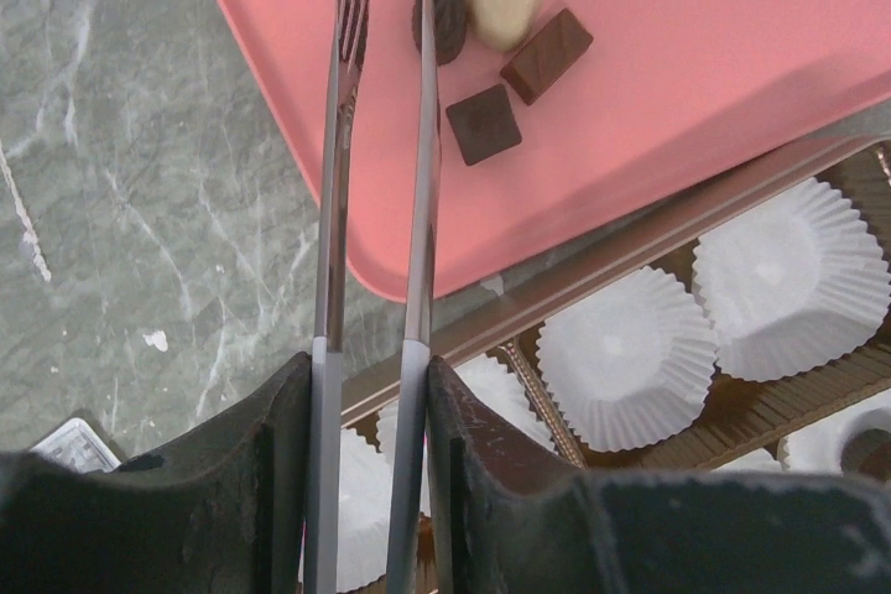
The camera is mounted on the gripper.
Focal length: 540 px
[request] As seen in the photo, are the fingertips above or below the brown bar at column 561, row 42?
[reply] The fingertips appear below the brown bar at column 561, row 42 in the photo.
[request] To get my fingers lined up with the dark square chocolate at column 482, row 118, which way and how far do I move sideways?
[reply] 42 millimeters right, approximately.
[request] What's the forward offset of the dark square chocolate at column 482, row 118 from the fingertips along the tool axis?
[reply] Looks like 125 millimeters.
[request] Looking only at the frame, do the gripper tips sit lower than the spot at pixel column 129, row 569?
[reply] No.
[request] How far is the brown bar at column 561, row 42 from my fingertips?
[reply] Approximately 167 millimeters.
